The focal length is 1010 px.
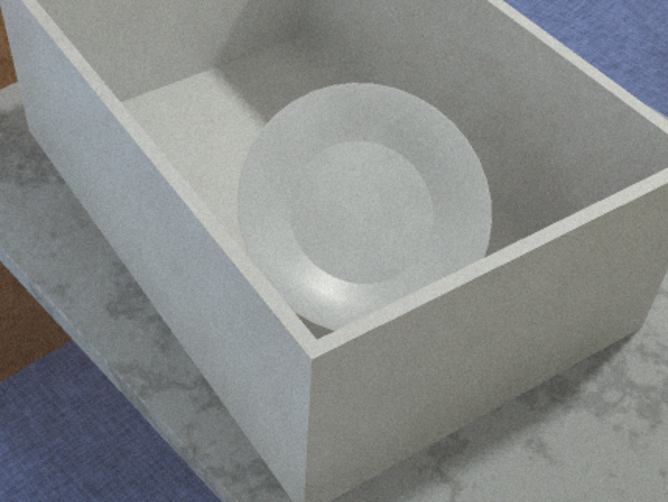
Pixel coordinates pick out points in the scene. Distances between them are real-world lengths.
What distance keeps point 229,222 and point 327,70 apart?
29.3 centimetres

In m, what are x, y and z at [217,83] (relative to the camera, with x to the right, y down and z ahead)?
(-0.145, -0.208, 1.256)

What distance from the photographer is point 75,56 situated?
0.921m

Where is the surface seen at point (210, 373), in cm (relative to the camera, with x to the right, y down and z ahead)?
(-11.4, 11.3, 92.4)

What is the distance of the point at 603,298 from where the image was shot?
36.09 inches

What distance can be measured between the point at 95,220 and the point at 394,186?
1.096ft

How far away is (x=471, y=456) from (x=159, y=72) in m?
0.616

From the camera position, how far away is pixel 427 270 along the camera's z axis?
949 millimetres

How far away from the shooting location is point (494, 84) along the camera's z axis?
1.050 m

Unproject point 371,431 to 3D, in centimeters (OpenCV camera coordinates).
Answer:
(3.1, 14.7, 82.1)

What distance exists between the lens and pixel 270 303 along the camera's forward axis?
2.386 feet

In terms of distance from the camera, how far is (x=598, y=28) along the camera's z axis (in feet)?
8.749

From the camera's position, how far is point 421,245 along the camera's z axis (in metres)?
0.958

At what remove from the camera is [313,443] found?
0.777m

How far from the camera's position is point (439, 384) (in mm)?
838
